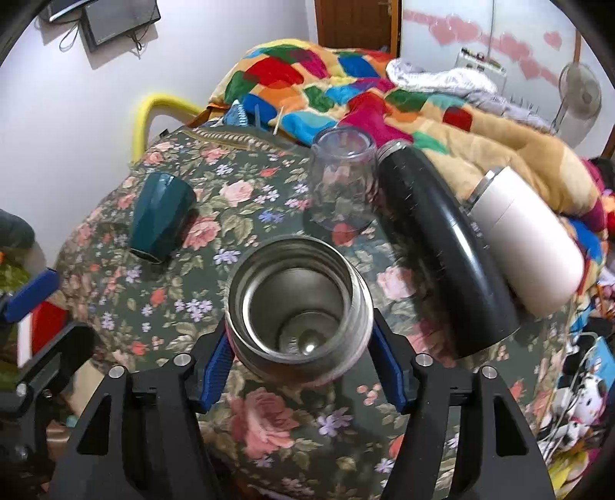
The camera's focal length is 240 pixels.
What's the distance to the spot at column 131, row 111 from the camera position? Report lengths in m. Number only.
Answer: 0.836
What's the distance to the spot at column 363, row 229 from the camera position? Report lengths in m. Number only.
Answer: 0.234
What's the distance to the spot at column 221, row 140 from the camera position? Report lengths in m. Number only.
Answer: 0.528
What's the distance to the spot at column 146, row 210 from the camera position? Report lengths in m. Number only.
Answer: 0.213
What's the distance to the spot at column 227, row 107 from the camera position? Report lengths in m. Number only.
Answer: 0.647
